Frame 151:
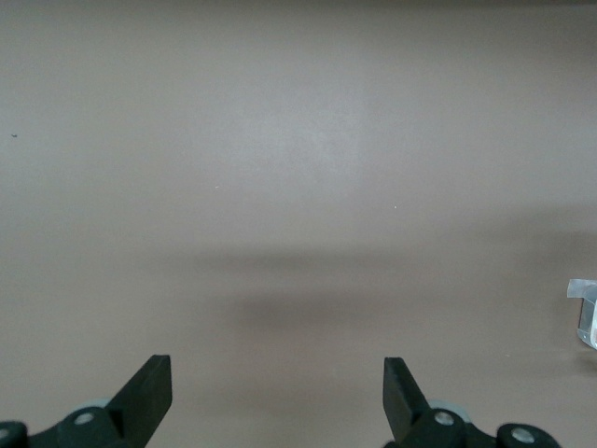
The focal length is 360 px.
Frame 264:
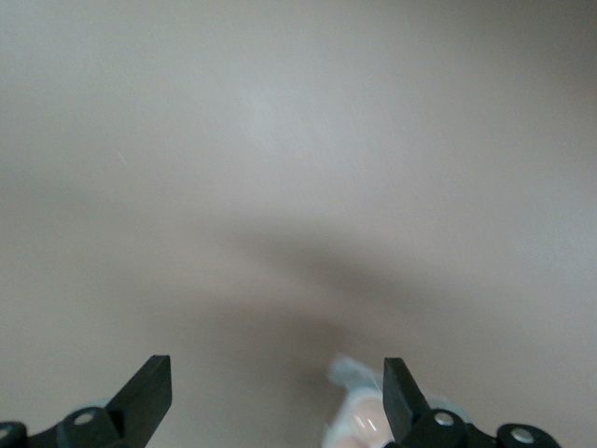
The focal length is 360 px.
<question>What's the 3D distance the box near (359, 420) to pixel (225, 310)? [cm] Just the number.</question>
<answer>17.4</answer>
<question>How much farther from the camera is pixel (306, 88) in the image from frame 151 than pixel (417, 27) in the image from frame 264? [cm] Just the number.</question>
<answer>19.6</answer>
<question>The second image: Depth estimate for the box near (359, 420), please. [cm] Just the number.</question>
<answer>34.7</answer>
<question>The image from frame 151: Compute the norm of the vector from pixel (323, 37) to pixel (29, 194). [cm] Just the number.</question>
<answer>50.9</answer>
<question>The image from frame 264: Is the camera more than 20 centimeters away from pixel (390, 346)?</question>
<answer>Yes</answer>
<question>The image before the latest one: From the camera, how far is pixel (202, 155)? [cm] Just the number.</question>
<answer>54.9</answer>
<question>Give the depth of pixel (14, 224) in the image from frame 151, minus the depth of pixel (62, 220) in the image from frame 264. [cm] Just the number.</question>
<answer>17.3</answer>
